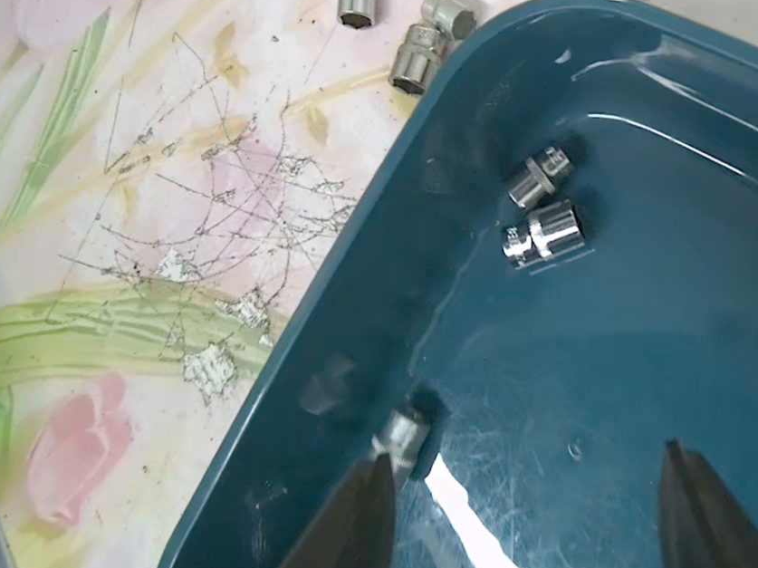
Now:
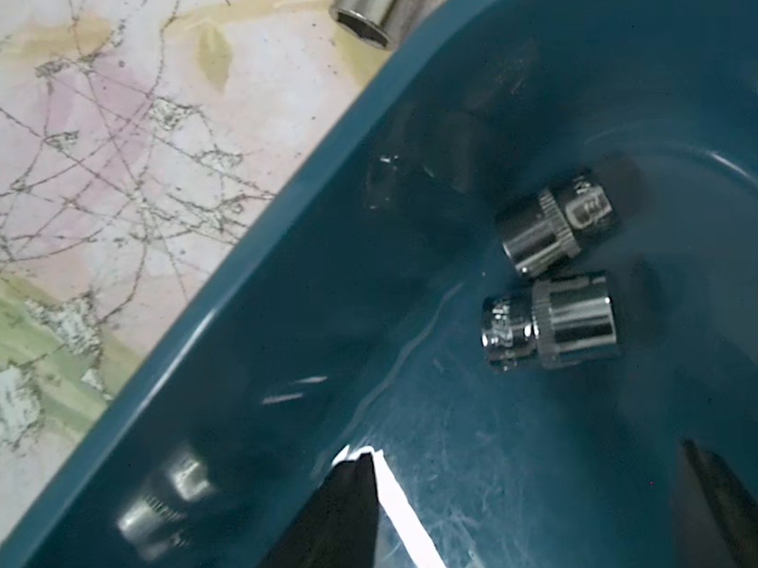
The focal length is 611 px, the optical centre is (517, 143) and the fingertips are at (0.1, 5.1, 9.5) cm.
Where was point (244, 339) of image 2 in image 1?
[354, 285]
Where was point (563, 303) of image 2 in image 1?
[547, 221]
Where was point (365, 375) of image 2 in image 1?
[436, 290]
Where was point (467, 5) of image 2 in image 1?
[454, 63]
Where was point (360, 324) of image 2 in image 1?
[428, 260]
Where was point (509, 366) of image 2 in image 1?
[523, 264]
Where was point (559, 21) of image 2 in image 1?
[517, 59]
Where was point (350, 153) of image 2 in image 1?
[398, 163]
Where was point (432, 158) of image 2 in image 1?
[460, 153]
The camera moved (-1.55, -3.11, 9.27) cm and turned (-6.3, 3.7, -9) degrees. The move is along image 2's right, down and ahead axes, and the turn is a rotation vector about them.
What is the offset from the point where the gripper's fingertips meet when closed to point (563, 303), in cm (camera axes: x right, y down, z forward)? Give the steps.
In image 1: (547, 221)
Lens distortion: small
Corrected for the turn = (547, 221) rotated by (6.3, -3.7, 9) degrees = (500, 154)
Disparity in y = 154 − 303 = -149 px
Pixels from centre = 154 − 143 = 11 px
Depth = (focal length × move down − pixels from centre × move ahead) ÷ disparity = (611 × (-3.11) − 11 × 9.27) ÷ (-149) = (-1900.21 − 101.97) ÷ (-149) = -2002.18 ÷ (-149) = 13.4 cm
Right of the camera ≈ 1.0 cm
Down from the camera ≈ 3.3 cm
Offset = (right, down, depth) − fingertips = (1.0, 3.3, 13.4) − (0.1, 5.1, 9.5) = (0.9, -1.8, 3.9) cm
Is that point where the fingertips would close? no
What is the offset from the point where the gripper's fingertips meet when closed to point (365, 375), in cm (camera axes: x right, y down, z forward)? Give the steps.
In image 1: (436, 290)
Lens distortion: small
Corrected for the turn = (436, 290) rotated by (6.3, -3.7, 9) degrees = (381, 205)
Disparity in y = 205 − 375 = -170 px
Pixels from centre = 205 − 143 = 62 px
Depth = (focal length × move down − pixels from centre × move ahead) ÷ disparity = (611 × (-3.11) − 62 × 9.27) ÷ (-170) = (-1900.21 − 574.74) ÷ (-170) = -2474.95 ÷ (-170) = 14.6 cm
Right of the camera ≈ -3.6 cm
Down from the camera ≈ 5.2 cm
Offset = (right, down, depth) − fingertips = (-3.6, 5.2, 14.6) − (0.1, 5.1, 9.5) = (-3.7, 0.1, 5.1) cm
Is that point where the fingertips would close? no
